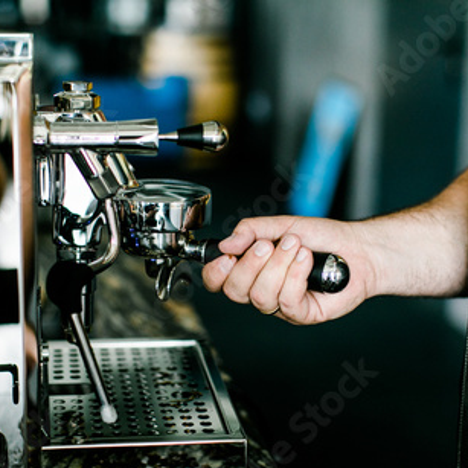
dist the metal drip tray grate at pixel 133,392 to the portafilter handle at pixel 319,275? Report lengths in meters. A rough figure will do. About 0.20 meters
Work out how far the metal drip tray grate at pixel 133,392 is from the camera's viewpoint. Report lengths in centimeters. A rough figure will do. About 108 centimeters
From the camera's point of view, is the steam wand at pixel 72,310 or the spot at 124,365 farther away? The spot at 124,365
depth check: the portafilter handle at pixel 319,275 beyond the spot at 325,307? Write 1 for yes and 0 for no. 0
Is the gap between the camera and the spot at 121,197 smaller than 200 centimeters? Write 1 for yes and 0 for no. 1
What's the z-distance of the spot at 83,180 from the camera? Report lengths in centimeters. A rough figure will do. About 95 centimeters
